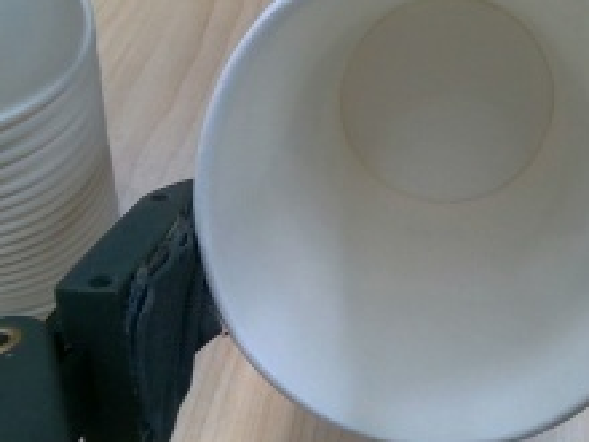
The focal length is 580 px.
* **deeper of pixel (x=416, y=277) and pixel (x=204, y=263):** pixel (x=416, y=277)
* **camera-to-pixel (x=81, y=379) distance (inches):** 2.9
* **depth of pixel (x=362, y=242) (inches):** 4.8
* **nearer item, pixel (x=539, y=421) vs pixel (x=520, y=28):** pixel (x=539, y=421)
